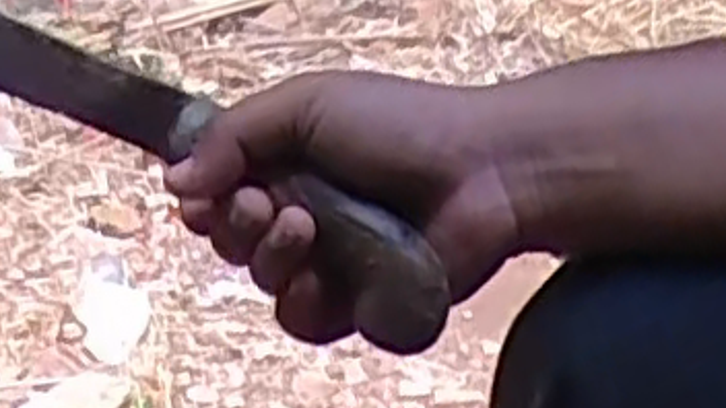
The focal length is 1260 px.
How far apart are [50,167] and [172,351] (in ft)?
1.246

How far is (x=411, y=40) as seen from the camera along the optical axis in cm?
205.5

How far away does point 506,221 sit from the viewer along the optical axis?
0.457 meters

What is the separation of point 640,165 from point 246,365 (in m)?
0.777

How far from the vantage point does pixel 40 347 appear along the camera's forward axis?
1.159m

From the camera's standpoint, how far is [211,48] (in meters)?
1.826

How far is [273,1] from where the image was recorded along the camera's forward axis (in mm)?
2016

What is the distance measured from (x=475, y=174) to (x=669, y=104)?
7.6 cm

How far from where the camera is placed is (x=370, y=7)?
2.193 metres

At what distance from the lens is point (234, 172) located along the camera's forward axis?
0.463m

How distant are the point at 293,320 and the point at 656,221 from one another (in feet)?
0.455

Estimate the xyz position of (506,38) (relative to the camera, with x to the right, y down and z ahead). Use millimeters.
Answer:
(236, -273, 2108)

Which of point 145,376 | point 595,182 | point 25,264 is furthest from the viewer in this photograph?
point 25,264

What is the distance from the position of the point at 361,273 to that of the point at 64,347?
775mm

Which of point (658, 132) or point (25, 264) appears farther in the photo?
point (25, 264)

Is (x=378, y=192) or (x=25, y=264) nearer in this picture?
(x=378, y=192)

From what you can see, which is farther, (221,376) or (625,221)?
(221,376)

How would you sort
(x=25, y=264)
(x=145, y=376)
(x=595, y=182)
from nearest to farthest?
(x=595, y=182) → (x=145, y=376) → (x=25, y=264)

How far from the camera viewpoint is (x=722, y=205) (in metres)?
0.452

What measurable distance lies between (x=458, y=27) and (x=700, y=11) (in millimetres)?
416

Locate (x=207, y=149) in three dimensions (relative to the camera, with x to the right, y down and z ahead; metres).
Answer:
(-0.057, -0.020, 0.464)

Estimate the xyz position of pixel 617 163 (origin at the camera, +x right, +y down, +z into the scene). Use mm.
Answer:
(91, -14, 453)

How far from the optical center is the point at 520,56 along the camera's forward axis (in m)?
2.039
